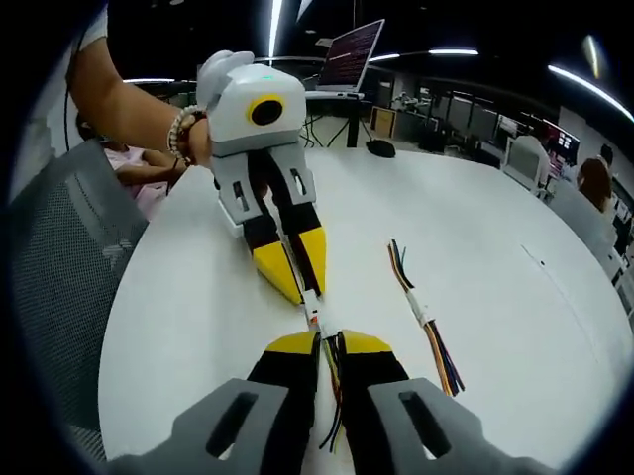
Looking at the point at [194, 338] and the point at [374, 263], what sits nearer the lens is the point at [194, 338].
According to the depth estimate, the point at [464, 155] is 360 centimeters from the camera.
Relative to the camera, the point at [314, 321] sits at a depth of 14 centimeters.
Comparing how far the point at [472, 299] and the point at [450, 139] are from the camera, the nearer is the point at [472, 299].
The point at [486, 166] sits 67 centimeters from the camera.
